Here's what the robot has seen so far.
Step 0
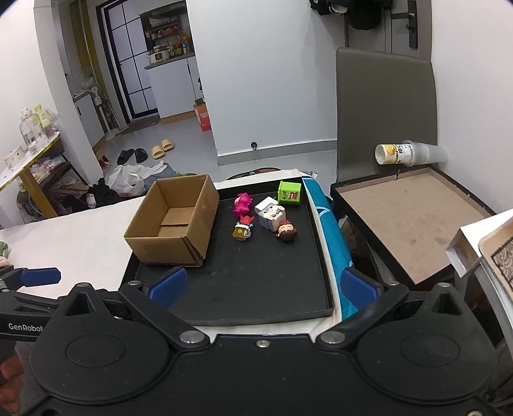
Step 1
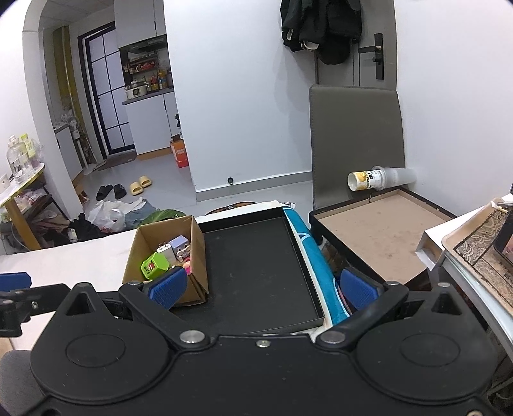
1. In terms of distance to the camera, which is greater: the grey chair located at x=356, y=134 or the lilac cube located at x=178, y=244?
grey chair
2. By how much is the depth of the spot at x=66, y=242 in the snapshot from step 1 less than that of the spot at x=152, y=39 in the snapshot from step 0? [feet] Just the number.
2.9
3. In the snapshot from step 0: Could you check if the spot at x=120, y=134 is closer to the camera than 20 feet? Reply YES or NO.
YES
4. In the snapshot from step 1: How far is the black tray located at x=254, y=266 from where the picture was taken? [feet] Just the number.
1.8
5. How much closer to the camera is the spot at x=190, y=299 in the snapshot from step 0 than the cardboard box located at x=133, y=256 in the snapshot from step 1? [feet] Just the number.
0.2
